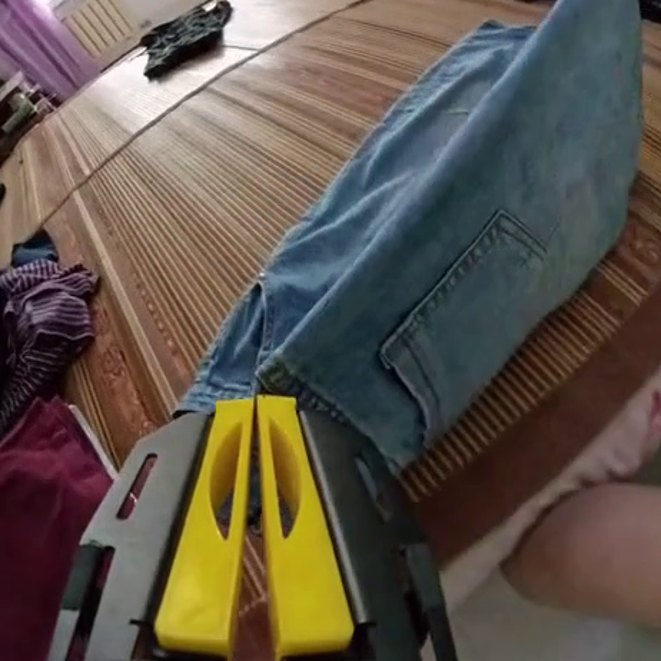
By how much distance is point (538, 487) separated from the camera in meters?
0.49

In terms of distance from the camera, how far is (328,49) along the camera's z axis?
1220 millimetres

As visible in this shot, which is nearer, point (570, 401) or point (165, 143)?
point (570, 401)

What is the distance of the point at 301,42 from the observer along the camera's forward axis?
4.285 ft

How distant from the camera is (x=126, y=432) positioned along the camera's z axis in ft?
2.21

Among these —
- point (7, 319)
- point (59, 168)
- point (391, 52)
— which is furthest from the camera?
point (59, 168)

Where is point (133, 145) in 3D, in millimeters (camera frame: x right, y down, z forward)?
(-654, -682, 1254)

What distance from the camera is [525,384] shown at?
0.55 meters

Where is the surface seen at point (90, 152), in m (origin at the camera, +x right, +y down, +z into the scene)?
(-0.906, -0.754, 1.364)

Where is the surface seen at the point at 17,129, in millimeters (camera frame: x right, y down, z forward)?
(-2034, -1515, 2093)

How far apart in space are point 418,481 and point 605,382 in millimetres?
317

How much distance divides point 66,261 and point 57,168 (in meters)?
0.75

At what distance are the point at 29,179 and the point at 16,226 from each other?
387mm

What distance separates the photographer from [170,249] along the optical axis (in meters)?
0.90

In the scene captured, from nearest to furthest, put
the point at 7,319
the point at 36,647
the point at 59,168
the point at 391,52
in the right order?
1. the point at 36,647
2. the point at 7,319
3. the point at 391,52
4. the point at 59,168

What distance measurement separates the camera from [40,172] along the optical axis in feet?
4.93

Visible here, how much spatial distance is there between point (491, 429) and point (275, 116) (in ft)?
3.21

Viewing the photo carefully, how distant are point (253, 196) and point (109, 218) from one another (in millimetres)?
484

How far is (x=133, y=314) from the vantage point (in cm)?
82.3

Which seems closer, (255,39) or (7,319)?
(7,319)

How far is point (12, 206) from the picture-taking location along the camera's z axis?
147.4 centimetres

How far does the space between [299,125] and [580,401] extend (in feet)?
2.96
